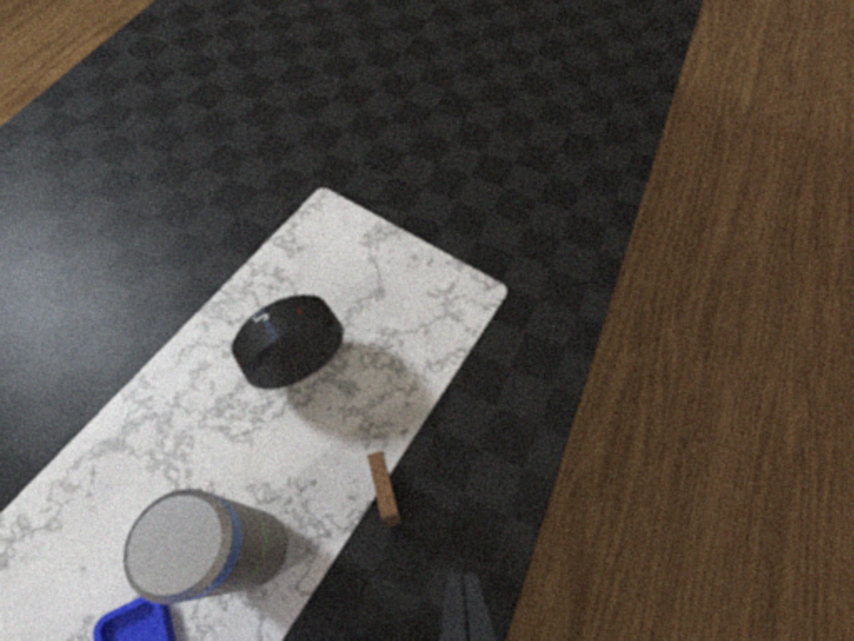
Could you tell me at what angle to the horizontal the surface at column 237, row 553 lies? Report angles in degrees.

90°

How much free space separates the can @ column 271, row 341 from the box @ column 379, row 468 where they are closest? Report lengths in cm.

10.2 centimeters

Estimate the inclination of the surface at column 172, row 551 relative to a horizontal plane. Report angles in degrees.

0°

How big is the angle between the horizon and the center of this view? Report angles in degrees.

63°

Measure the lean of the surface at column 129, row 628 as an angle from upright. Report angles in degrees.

90°

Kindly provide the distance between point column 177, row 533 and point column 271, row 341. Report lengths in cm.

13.9 centimeters

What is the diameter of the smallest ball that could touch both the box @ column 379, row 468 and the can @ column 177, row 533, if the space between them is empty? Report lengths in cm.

7.3 centimeters

